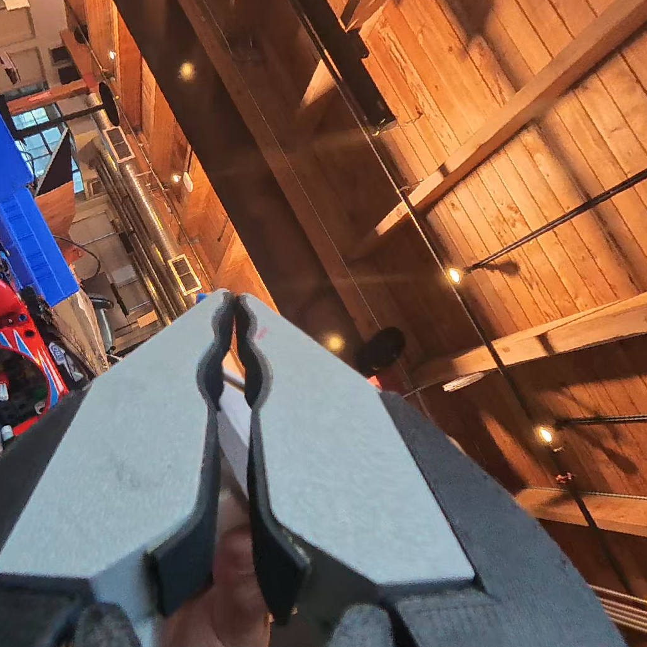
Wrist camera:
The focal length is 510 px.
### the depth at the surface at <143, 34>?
around 4.843 m

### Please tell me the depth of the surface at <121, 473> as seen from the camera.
around 0.073 m

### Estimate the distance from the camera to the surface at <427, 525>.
around 0.073 m

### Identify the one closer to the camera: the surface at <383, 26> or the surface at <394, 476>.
the surface at <394, 476>

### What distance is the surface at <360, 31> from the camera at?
around 3.894 m

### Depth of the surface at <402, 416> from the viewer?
around 0.093 m

